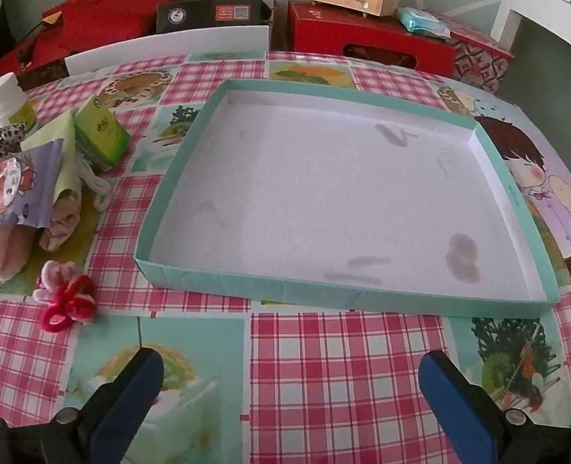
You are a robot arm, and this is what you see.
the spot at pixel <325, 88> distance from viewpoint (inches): 12
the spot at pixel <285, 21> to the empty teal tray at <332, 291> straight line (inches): 29
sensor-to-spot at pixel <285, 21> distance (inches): 25
